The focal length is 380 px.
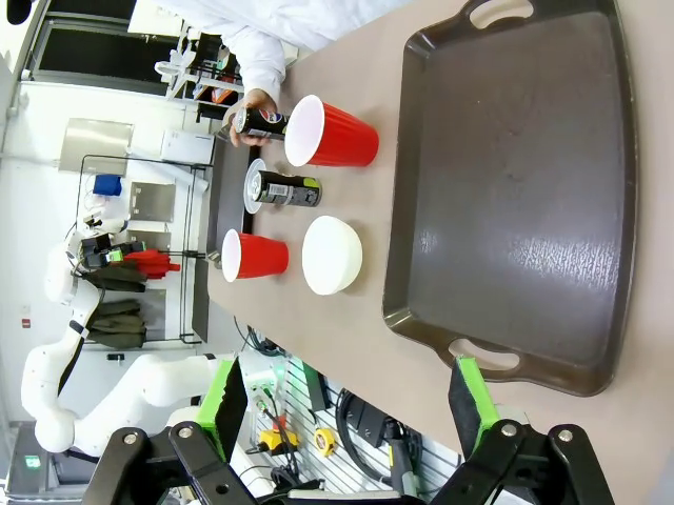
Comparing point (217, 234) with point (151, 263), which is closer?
point (217, 234)

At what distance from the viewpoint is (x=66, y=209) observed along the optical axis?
335.3 cm

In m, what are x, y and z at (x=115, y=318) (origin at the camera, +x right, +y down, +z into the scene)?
(-2.355, 0.592, 3.541)

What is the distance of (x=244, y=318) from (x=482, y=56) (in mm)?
749

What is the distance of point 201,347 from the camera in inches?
166.32

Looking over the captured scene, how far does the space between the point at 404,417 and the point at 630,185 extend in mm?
380

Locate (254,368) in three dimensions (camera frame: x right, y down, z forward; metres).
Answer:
(-0.233, 0.298, 1.022)

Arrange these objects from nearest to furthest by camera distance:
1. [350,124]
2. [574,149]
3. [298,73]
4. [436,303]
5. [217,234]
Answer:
[574,149], [436,303], [350,124], [298,73], [217,234]

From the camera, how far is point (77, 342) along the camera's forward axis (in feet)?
2.816

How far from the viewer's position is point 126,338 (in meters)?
3.543

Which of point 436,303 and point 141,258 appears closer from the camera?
point 436,303

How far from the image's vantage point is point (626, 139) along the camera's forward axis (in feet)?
0.820

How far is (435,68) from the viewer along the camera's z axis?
0.430 meters

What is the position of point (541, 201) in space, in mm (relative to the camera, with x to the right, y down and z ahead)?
(194, -58, 325)

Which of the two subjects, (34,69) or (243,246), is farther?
(34,69)

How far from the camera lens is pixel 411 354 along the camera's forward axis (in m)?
0.467

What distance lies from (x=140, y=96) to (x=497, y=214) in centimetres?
443.2

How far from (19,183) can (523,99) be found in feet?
14.917

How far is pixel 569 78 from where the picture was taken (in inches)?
11.40

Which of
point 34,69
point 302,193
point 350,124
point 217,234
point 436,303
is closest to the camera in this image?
point 436,303

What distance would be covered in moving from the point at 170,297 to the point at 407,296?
409.6cm

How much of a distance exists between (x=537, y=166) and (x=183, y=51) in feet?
11.149

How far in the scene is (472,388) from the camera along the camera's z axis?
0.113m
